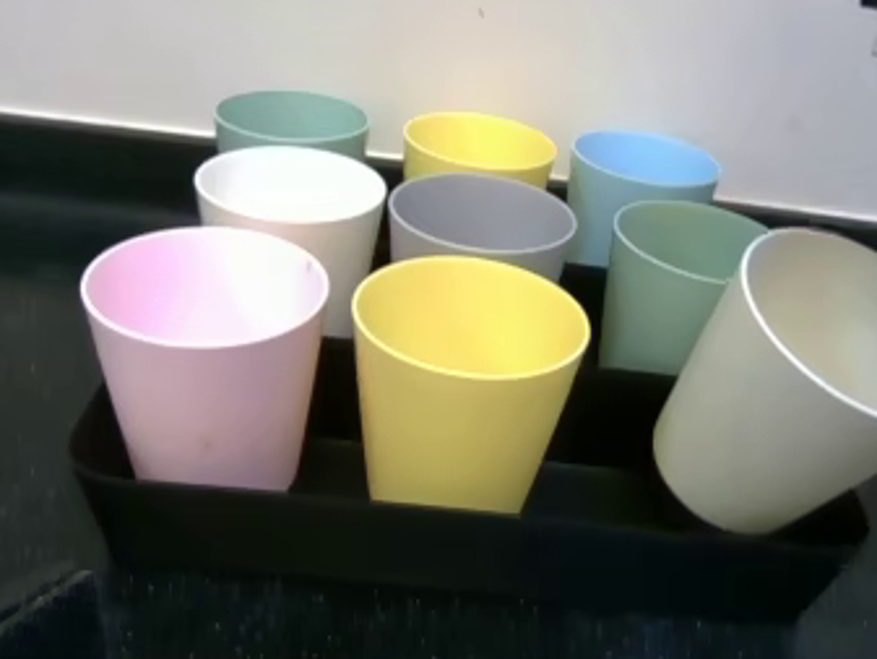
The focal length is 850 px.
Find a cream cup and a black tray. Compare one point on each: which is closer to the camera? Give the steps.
Cream cup: at (787, 397), depth ≈ 23.7 cm
Black tray: at (422, 548), depth ≈ 27.3 cm
Comparison: 23.7 < 27.3
Closer to the camera: cream cup
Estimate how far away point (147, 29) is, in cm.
44.9
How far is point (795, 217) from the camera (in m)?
0.484
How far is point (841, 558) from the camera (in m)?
0.267
